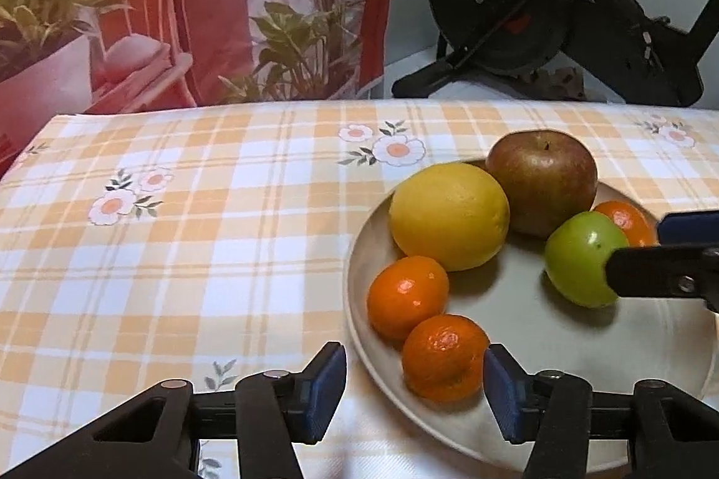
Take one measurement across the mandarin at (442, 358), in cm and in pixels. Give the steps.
True size ≈ 3.9 cm
Endpoints: (435, 405), (450, 315)
Size in the image = sqrt((450 - 435)^2 + (405 - 315)^2) = 91 px
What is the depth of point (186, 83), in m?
0.56
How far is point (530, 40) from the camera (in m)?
1.21
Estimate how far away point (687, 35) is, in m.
0.90
